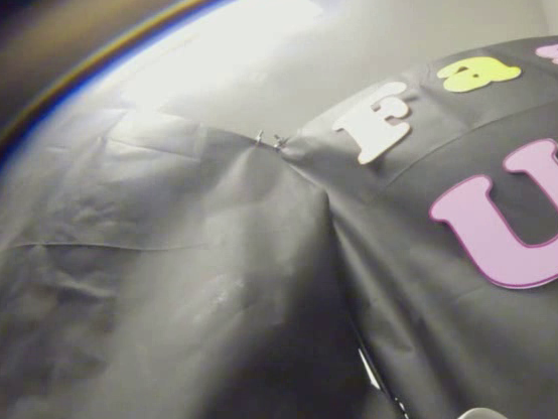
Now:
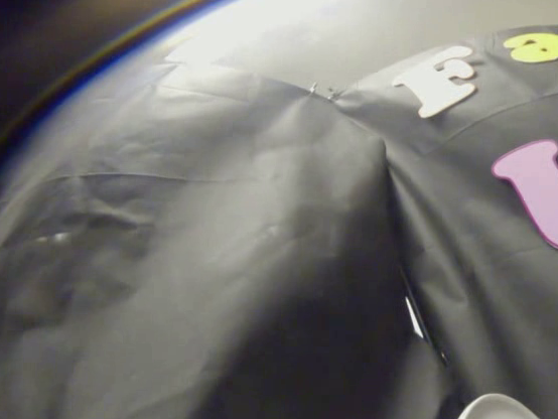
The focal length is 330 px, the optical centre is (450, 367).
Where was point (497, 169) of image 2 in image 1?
[434, 212]
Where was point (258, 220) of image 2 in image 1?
[210, 288]
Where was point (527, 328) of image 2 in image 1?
[478, 367]
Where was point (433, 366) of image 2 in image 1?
[390, 414]
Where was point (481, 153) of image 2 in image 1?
[419, 196]
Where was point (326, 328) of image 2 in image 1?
[283, 390]
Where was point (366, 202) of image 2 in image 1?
[311, 262]
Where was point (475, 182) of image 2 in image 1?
[416, 227]
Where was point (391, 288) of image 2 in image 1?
[343, 343]
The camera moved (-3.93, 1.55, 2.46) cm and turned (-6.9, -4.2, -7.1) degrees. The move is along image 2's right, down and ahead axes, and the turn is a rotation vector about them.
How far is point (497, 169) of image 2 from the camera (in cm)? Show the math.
Same point in image 1: (434, 212)
Lens distortion: too large to triangulate
Depth by eye ≈ 57.5 cm
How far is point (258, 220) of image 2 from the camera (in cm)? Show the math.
Same point in image 1: (210, 288)
Lens distortion: too large to triangulate
Depth by eye ≈ 37.9 cm
